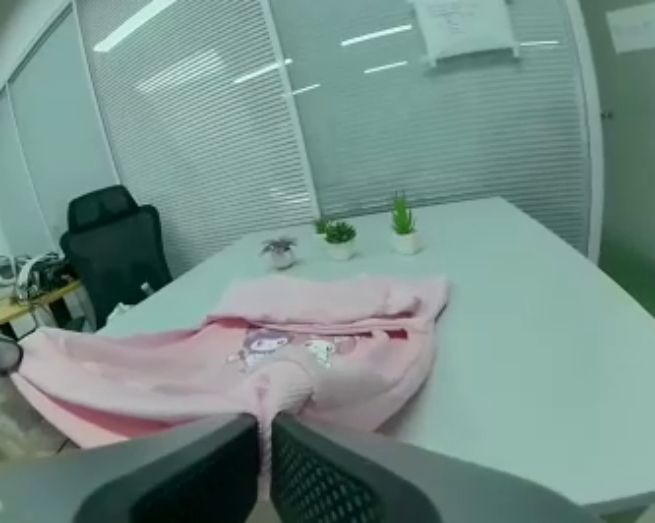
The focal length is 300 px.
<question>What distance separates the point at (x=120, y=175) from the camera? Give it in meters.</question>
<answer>1.403 m</answer>
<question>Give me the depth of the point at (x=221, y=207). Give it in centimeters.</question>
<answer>133.1 cm</answer>
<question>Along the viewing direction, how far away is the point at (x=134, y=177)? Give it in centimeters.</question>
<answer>138.5 cm</answer>
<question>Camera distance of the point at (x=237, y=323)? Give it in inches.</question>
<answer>18.9 in</answer>
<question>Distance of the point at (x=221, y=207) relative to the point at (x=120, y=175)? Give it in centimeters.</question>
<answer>70.4 cm</answer>
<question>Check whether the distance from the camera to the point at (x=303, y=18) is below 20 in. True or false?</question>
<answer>False</answer>
